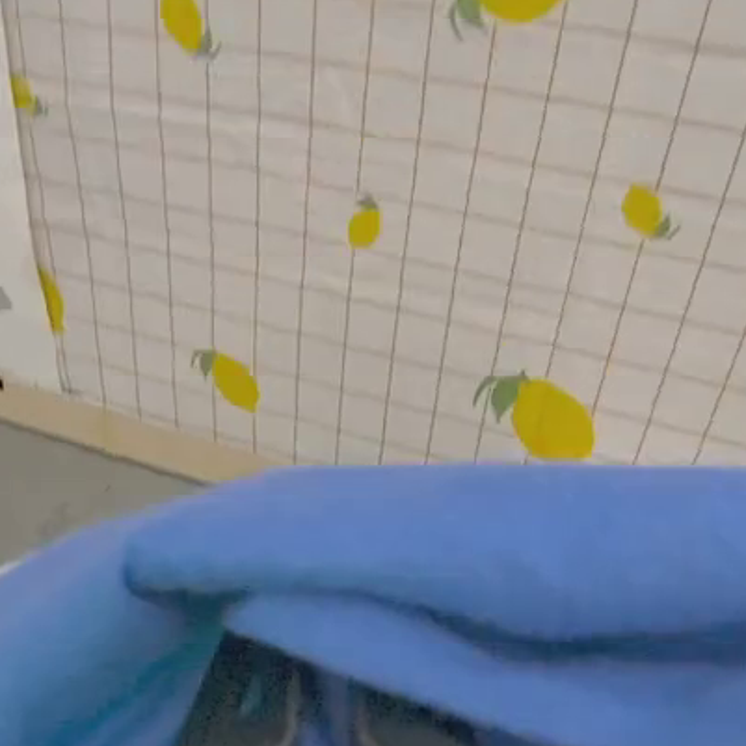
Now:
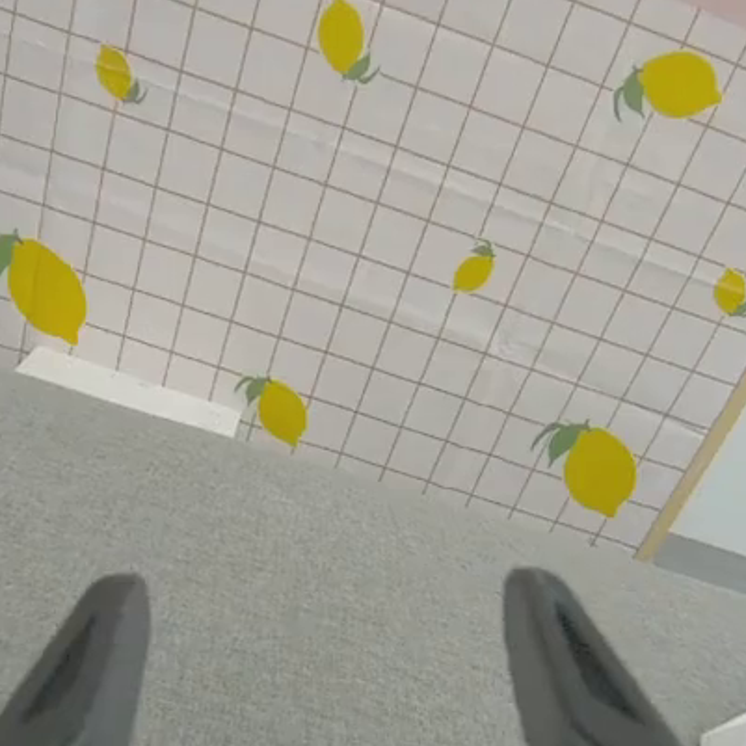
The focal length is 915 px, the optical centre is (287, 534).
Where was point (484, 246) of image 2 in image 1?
out of view
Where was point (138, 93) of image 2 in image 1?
[669, 228]
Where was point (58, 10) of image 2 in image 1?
[583, 155]
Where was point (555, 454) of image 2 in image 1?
out of view
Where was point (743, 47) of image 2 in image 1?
out of view
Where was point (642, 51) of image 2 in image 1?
out of view
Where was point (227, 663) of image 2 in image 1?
out of view
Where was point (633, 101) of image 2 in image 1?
out of view
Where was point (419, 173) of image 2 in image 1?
out of view
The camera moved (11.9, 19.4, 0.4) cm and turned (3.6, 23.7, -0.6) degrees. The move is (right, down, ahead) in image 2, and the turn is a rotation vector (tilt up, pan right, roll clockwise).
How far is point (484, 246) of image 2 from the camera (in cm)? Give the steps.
Same point in image 1: out of view, so can't triangulate
Estimated depth ≈ 84.8 cm
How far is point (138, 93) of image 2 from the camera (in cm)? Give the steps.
Same point in image 1: (669, 228)
Lens distortion: small
Without the rotation = (669, 228) rotated by (-3.6, -23.7, 0.6) degrees = (270, 314)
Disparity in y = 314 − 93 = 221 px
Pixels from centre = 314 − 534 = -220 px
Depth = (focal length × move down − pixels from centre × move ahead) ÷ disparity = (915 × 19.4 − (-220) × 0.4) ÷ 221 = (17751 − (-88)) ÷ 221 = 17839 ÷ 221 = 80.7 cm
